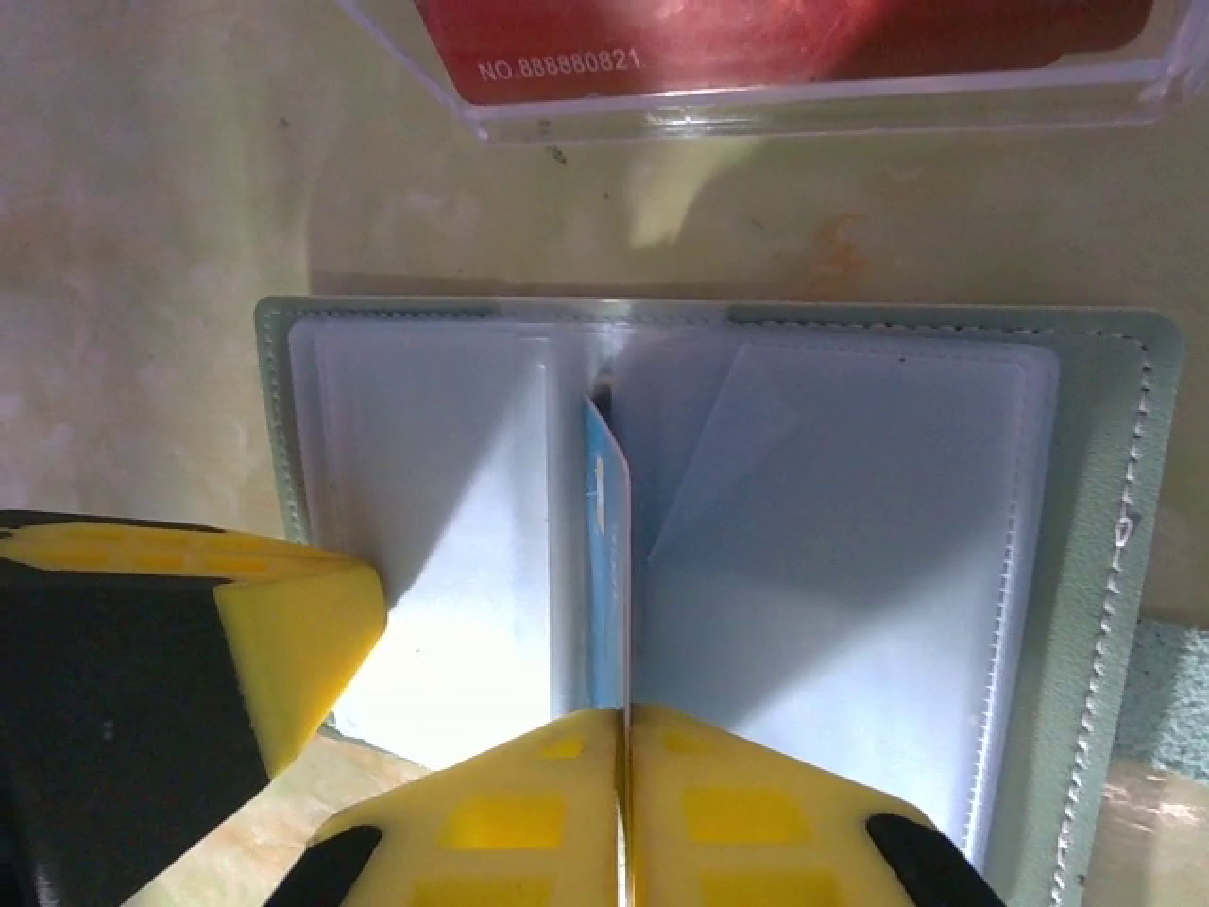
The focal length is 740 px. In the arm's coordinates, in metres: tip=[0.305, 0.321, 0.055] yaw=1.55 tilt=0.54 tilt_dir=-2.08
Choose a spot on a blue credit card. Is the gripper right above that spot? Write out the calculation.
Blue credit card: pixel (605, 548)
Spot straight below the gripper: (714, 641)
Offset right in the picture ~ -0.017 m
Offset up in the picture ~ 0.015 m
Picture right, in the arm's axes = (cos(yaw), sin(yaw)) = (cos(1.55), sin(1.55)) = (0.021, 1.000)
Picture up, in the arm's axes = (-sin(yaw), cos(yaw)) = (-1.000, 0.021)
Move = offset right * picture right + offset up * picture up = -0.017 * (0.021, 1.000) + 0.015 * (-1.000, 0.021) = (-0.015, -0.017) m
Goal = tip + move = (0.305, 0.321) + (-0.015, -0.017) = (0.290, 0.304) m
Distance to move = sqrt((-0.015)**2 + (-0.017)**2) = 0.023 m
Lined up (within 0.02 m)? 0.023 >= 0.02, so no
